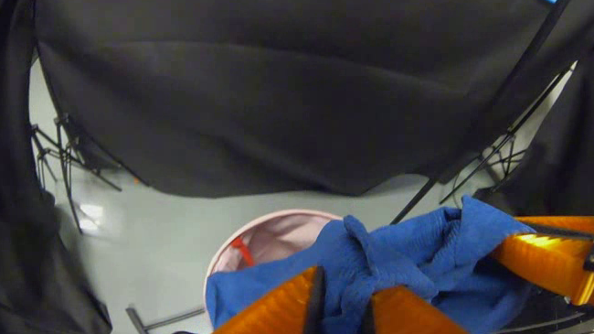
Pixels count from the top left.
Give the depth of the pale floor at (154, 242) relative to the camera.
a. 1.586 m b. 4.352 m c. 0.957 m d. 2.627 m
c
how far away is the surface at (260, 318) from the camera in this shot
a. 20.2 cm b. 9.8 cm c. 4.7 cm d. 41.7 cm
b
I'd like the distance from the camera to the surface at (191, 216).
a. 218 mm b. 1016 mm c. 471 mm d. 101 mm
b
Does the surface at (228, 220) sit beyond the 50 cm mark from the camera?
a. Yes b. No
a
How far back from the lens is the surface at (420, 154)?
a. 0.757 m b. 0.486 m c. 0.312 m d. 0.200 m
a
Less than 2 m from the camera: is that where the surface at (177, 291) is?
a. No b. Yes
b
